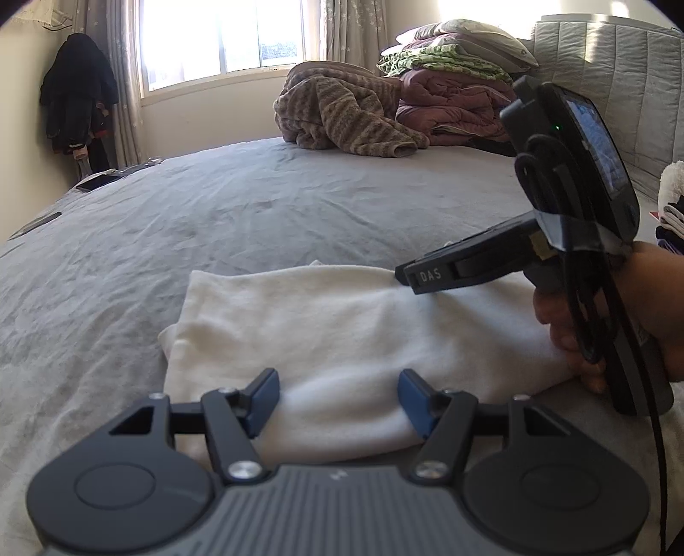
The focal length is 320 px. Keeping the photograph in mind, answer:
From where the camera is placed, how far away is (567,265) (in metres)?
0.098

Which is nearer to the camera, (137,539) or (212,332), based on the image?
(137,539)

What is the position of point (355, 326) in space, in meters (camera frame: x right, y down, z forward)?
(0.011, 0.015, 0.196)

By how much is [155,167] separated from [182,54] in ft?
5.474

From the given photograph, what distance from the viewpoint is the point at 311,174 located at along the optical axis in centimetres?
61.0

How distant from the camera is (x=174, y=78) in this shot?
6.177ft

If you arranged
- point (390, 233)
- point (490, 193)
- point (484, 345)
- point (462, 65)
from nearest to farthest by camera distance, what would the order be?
point (484, 345)
point (390, 233)
point (490, 193)
point (462, 65)

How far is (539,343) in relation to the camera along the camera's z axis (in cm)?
16.3

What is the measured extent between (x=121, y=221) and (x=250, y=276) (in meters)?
0.437

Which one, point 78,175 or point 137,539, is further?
point 78,175

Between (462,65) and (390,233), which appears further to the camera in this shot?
(462,65)

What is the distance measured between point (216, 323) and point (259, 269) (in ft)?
0.367

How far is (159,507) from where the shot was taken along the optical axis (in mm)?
43

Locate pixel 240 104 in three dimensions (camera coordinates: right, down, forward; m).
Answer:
(-0.766, -1.549, 2.088)

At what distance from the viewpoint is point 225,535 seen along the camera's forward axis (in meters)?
0.041

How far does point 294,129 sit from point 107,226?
70.1 cm

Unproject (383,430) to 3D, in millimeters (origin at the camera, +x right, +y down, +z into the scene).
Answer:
(20, 57, 133)

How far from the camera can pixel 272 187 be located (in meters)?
0.540

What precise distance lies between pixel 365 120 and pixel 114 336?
798 mm

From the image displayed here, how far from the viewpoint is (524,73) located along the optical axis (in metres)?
0.906

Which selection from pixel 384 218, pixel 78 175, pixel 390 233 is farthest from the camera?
pixel 78 175

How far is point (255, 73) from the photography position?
1988 mm

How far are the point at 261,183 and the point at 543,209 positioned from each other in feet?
1.837
